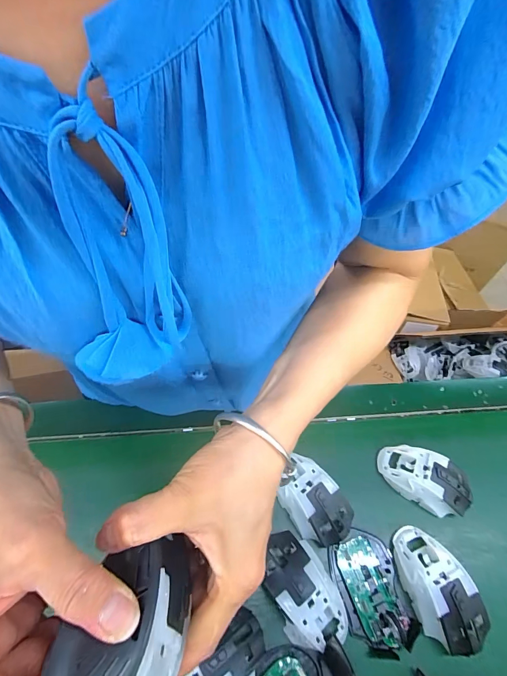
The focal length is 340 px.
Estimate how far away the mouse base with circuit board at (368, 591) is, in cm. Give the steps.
Endpoints: (351, 528), (399, 651)
True span ≈ 14.2 cm
Apparent span = sqrt((399 - 351)^2 + (651 - 528)^2) = 132 px
Distance = focal length * true span / apparent span = 340 * 14.2 / 132 = 36.6 cm
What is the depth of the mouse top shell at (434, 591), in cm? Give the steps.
Endpoints: (409, 525), (472, 655)
True span ≈ 15.7 cm
Apparent span = sqrt((472 - 409)^2 + (655 - 525)^2) = 144 px
Distance = focal length * true span / apparent span = 340 * 15.7 / 144 = 37.1 cm
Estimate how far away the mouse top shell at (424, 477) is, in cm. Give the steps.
Endpoints: (379, 450), (471, 504)
True span ≈ 13.9 cm
Apparent span = sqrt((471 - 379)^2 + (504 - 450)^2) = 107 px
Distance = focal length * true span / apparent span = 340 * 13.9 / 107 = 44.2 cm
